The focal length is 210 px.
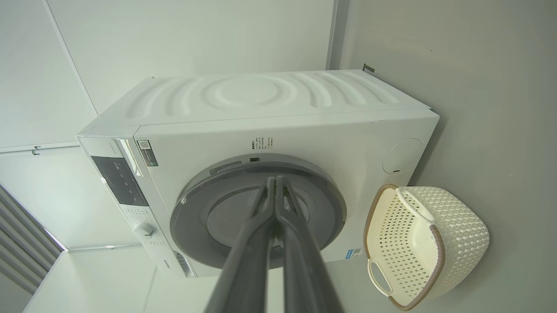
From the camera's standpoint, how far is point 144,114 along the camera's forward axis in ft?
1.457

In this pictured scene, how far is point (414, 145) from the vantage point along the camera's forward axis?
0.456 m

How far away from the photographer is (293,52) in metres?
0.866

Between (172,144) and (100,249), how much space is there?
57.13 inches

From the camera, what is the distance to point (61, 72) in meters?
0.802

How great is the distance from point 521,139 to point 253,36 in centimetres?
82.2

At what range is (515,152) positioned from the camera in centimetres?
30.6

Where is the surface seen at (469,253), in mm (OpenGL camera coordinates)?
(322, -166, -352)

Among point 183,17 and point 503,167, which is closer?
point 503,167

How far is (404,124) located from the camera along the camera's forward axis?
41.9cm

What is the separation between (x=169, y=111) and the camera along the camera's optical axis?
0.453 m

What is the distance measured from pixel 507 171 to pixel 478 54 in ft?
0.634

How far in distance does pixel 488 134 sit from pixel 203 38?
0.890 meters

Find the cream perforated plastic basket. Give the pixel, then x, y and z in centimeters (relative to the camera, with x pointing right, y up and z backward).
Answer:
(461, 235), at (30.0, -13.1, -34.5)

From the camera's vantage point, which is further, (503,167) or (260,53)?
(260,53)

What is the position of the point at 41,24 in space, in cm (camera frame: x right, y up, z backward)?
(-83.5, 46.2, -70.9)

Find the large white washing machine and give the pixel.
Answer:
(304,134)

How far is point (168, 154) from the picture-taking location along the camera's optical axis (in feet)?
1.362
